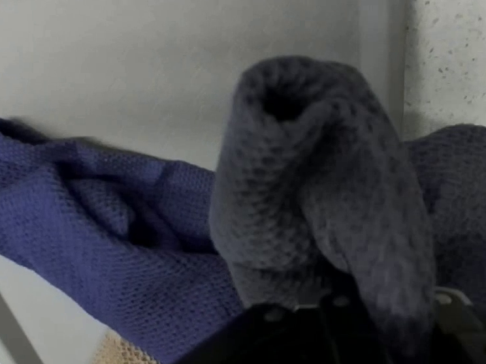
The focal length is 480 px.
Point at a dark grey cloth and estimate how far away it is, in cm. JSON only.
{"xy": [417, 214], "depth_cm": 11.9}
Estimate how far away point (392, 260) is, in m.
0.118
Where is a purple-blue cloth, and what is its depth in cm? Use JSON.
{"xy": [89, 211], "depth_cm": 25.6}
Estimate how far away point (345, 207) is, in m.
0.127
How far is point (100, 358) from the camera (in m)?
0.352
